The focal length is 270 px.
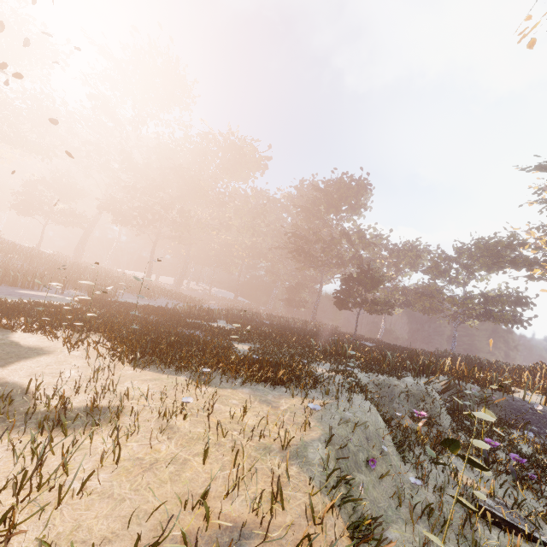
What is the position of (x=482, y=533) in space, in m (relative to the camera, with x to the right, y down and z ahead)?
(3.53, 4.39, 4.62)

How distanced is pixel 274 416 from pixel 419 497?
3.22 metres

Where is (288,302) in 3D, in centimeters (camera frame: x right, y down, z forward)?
(289, 554, 5291)

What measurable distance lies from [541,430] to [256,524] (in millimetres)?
14714

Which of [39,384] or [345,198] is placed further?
[345,198]

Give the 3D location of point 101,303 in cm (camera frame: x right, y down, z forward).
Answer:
(-1019, 180, 1619)

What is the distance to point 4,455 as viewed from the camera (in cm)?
341

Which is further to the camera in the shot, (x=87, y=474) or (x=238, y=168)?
(x=238, y=168)

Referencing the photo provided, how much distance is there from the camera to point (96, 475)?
3.17 meters

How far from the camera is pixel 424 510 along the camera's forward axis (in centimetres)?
472

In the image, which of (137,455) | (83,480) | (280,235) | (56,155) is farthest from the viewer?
(280,235)

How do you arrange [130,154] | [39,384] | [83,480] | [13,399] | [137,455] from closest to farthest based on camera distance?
[83,480] < [137,455] < [13,399] < [39,384] < [130,154]

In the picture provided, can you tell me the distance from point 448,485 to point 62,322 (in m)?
11.4

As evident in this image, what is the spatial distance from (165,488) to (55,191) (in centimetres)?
5351

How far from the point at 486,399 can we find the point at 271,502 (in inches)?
578

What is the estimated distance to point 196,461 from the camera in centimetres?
362

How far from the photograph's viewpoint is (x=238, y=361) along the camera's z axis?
329 inches

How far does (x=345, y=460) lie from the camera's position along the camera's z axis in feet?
16.6

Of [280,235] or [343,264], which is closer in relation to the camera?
[343,264]

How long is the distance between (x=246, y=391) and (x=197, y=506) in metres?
3.39

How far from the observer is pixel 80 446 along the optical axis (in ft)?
12.2

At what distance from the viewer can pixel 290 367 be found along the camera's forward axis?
9.09m

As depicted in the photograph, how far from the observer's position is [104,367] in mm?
6141
